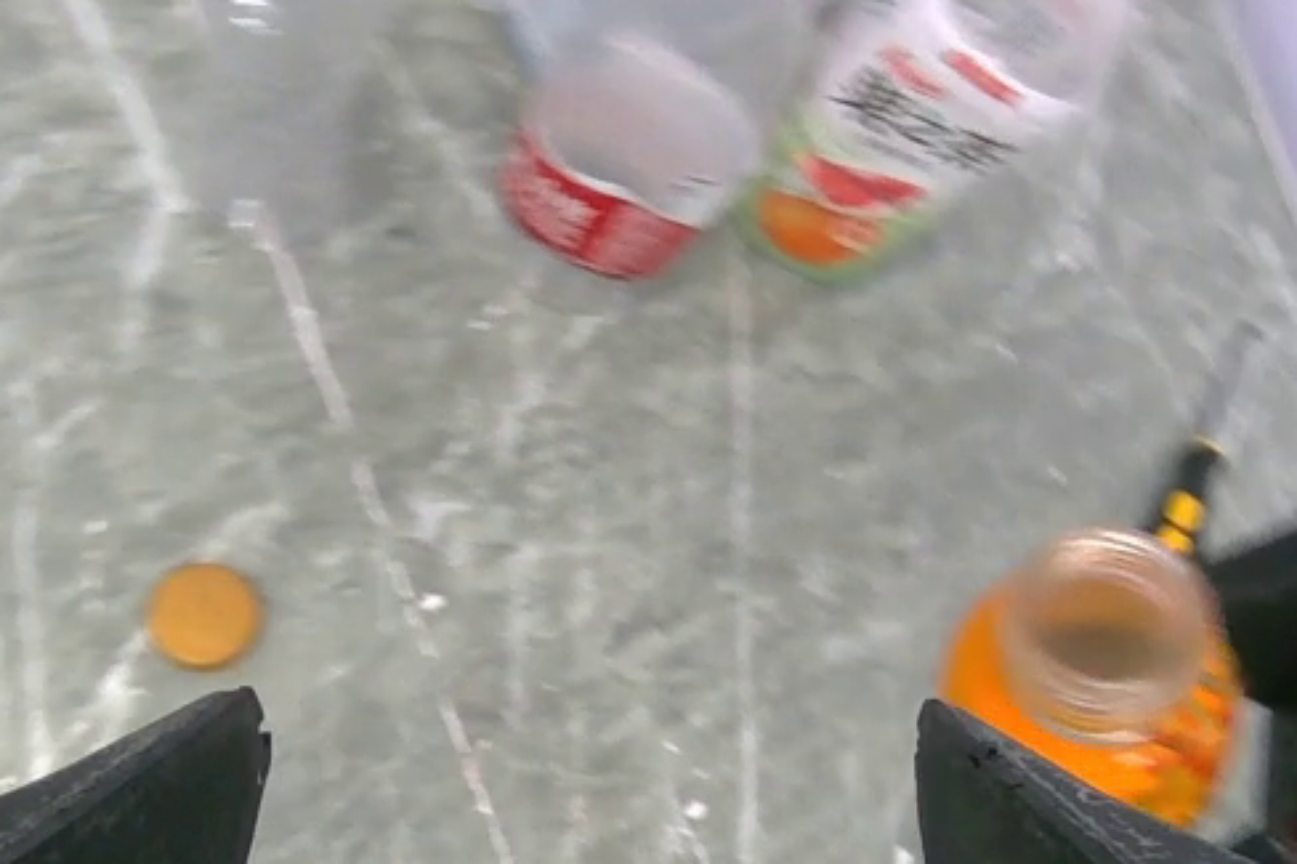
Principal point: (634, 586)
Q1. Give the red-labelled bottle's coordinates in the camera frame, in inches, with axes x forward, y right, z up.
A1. [16.0, -0.1, 5.8]

